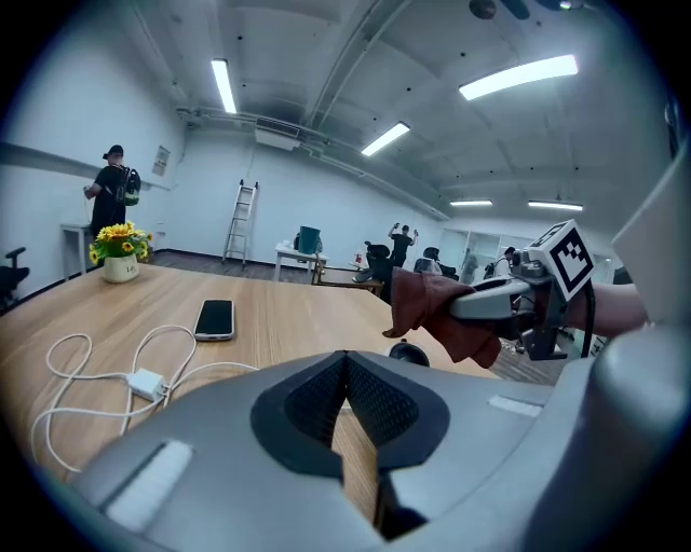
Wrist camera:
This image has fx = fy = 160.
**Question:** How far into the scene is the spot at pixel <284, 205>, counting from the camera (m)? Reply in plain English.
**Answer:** Depth: 3.52 m.

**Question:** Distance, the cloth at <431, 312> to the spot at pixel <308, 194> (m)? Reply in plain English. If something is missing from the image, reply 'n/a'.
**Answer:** My estimate is 4.10 m.

